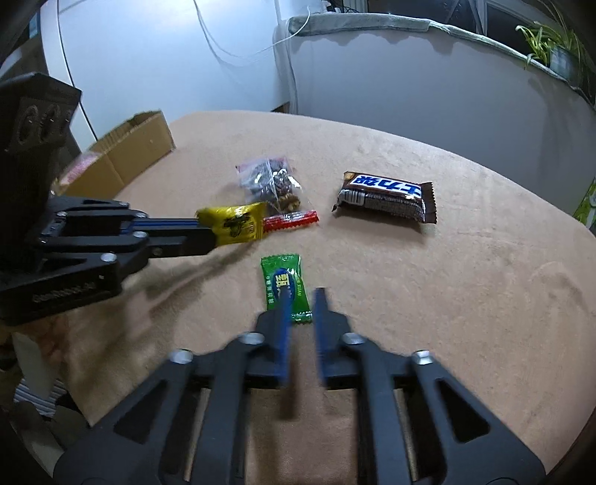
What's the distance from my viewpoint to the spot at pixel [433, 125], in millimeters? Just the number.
517

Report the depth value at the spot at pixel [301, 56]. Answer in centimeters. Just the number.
57.3

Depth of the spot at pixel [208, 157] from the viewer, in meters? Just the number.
0.254

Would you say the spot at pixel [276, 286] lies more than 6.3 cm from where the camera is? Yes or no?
Yes

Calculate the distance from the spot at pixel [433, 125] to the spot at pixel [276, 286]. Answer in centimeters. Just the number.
65.3

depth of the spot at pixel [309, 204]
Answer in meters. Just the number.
0.181

